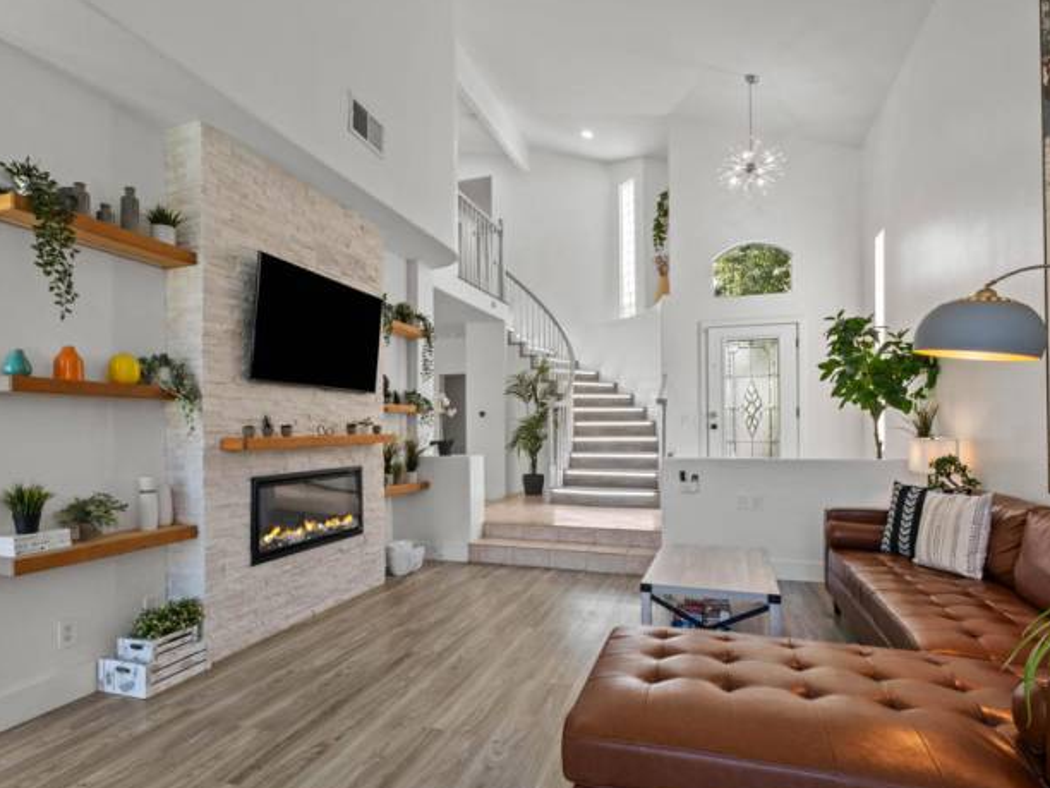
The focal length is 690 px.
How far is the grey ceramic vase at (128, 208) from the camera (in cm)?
341.2
